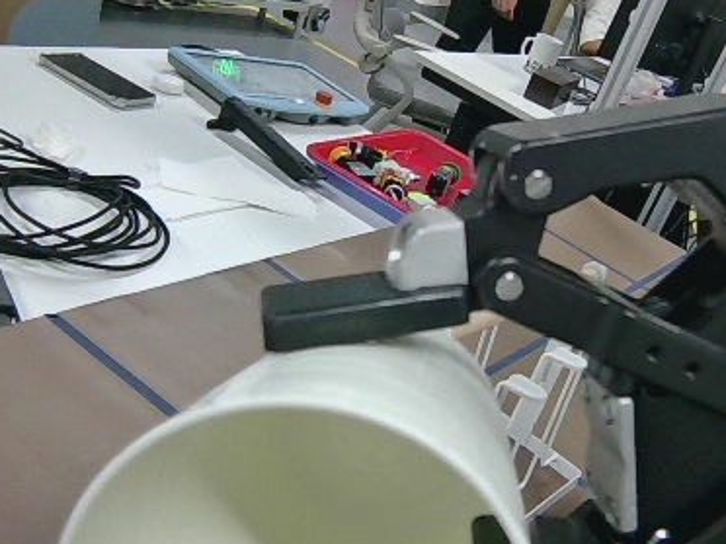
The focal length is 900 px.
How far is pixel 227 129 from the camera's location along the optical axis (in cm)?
137.0

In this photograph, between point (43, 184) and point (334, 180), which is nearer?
point (43, 184)

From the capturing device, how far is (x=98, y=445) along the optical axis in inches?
24.41

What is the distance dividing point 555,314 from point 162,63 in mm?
1443

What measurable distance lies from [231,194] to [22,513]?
681mm

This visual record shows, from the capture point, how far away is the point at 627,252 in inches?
49.80

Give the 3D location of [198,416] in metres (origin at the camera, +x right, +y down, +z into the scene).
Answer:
(-0.027, 0.024, 0.156)

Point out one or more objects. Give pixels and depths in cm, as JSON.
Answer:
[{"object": "cup", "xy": [289, 537], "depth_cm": 20.9}]

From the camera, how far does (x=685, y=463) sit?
182 millimetres

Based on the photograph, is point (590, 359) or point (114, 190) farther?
point (114, 190)

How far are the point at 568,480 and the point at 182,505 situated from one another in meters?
0.60

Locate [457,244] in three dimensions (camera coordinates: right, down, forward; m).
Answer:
(0.018, -0.005, 0.168)

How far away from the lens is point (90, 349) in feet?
2.30

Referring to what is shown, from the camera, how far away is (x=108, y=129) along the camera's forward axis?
124.0 centimetres

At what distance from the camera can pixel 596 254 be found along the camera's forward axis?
1.22m

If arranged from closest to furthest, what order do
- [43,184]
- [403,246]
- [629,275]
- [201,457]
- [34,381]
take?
[403,246], [201,457], [34,381], [43,184], [629,275]

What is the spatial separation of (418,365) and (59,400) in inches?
20.45

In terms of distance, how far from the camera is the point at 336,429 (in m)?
0.21
